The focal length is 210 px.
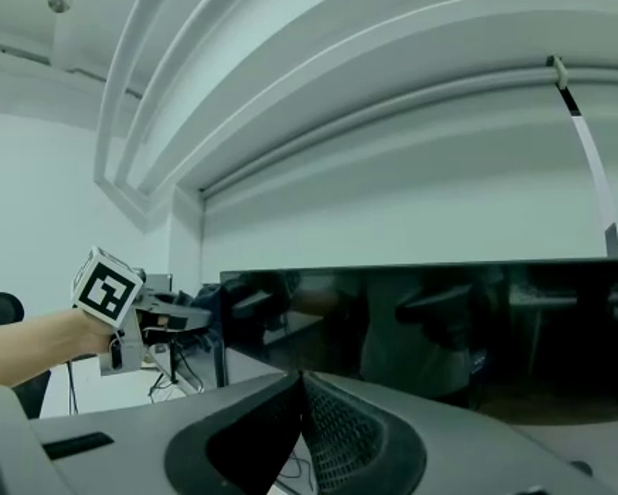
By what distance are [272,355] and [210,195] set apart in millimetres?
1274

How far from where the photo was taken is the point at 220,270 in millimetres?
1114

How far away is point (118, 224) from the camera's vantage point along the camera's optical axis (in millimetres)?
1477

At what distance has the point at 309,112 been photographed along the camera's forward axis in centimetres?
71.4

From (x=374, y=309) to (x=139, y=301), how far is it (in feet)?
0.884

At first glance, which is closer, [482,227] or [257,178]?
[482,227]

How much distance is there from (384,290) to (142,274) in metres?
0.318

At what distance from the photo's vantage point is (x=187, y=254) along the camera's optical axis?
1220 mm

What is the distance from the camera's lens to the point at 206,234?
4.155 feet

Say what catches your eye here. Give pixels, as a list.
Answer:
- dark screen (502, 336)

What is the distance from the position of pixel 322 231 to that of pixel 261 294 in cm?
50.2

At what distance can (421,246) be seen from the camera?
1.755ft

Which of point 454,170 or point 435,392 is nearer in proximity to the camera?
point 435,392

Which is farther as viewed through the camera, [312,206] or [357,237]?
[312,206]

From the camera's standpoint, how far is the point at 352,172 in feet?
2.278

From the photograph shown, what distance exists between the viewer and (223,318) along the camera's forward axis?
30.7cm

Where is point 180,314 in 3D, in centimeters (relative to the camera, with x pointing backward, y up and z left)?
(-25.7, -8.9, 17.6)

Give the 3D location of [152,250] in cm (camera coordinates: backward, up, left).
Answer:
(-135.9, 0.0, 114.6)
